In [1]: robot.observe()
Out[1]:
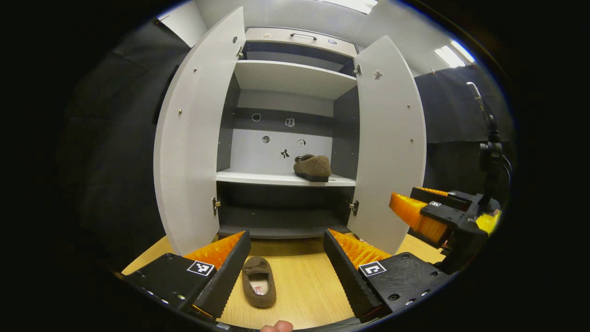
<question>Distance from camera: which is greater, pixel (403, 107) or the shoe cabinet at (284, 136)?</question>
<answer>the shoe cabinet at (284, 136)</answer>
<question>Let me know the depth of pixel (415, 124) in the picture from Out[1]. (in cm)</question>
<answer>~24.7 centimetres</answer>
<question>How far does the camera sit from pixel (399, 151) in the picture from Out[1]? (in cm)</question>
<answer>~30.3 centimetres</answer>
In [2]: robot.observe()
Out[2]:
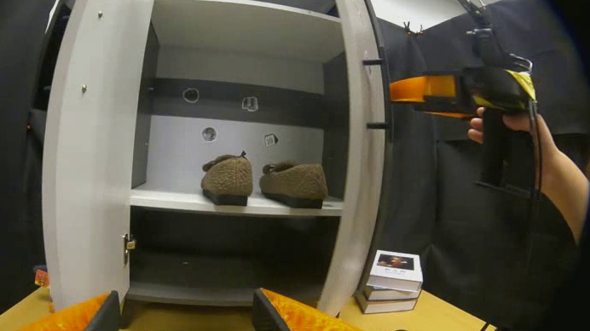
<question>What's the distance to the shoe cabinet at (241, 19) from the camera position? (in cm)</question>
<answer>~50.8 centimetres</answer>
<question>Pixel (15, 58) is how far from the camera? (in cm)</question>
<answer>~48.1 centimetres</answer>
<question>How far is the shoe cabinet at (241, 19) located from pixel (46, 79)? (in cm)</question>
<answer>~83.4 centimetres</answer>
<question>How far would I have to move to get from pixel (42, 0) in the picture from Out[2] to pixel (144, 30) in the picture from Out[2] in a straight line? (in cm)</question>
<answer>~85.5 centimetres</answer>
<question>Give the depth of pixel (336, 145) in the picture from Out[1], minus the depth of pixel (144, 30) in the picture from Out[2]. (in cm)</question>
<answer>32.7 centimetres</answer>
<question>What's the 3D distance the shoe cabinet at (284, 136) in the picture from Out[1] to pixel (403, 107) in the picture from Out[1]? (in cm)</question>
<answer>~51.6 centimetres</answer>
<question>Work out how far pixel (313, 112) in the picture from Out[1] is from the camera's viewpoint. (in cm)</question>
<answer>~70.0 centimetres</answer>
